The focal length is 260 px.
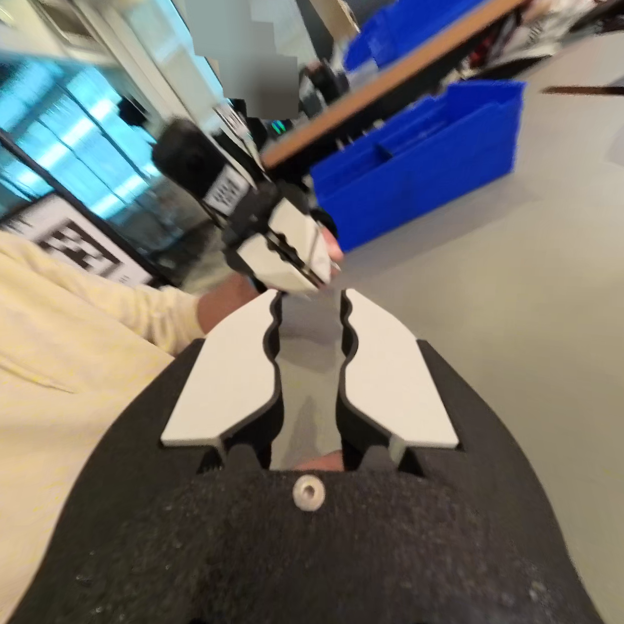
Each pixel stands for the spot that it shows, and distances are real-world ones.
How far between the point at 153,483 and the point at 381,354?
6.8cm

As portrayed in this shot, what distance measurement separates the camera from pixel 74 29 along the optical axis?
3.05 meters

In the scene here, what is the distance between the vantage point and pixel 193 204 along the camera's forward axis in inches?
164.39

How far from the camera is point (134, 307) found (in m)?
0.42

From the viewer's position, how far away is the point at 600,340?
0.19 meters

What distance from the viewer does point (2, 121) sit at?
3.17 meters

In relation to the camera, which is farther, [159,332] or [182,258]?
[182,258]

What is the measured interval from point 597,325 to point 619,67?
0.53 meters

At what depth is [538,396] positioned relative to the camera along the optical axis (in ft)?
0.61

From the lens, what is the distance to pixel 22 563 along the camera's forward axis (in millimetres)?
219

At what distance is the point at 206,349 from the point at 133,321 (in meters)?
0.41

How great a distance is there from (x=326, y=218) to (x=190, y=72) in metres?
5.38

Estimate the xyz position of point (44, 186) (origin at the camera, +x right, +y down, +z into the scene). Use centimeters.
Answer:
(-342.5, -161.1, 335.0)

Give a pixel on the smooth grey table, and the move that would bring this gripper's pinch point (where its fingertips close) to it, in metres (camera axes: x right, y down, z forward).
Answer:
(506, 320), offset (0.175, 0.017, 0.092)

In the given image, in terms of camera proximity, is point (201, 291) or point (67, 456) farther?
point (201, 291)

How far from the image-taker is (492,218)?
0.33 m

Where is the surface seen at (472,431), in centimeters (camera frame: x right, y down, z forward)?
(3.9, 2.9, 6.4)

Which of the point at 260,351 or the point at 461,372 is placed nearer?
the point at 260,351
